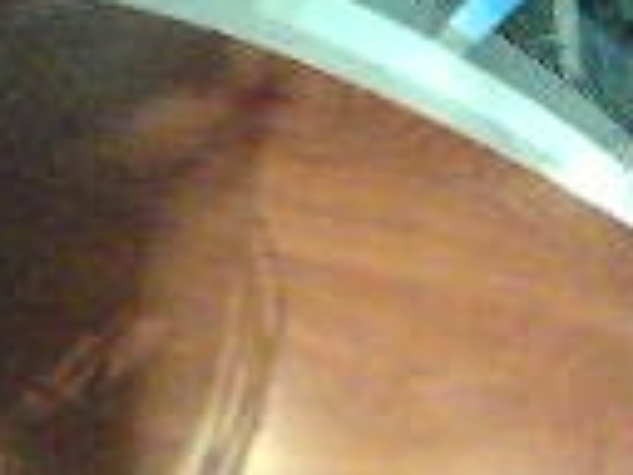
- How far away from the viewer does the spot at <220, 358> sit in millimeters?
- Approx. 210 mm
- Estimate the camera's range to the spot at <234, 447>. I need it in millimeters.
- Approx. 200 mm
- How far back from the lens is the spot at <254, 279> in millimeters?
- Approx. 223 mm
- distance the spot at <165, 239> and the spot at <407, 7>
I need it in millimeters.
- Approx. 631 mm
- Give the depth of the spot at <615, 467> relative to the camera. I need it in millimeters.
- Approx. 248 mm
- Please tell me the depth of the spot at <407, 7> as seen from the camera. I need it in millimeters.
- Approx. 619 mm
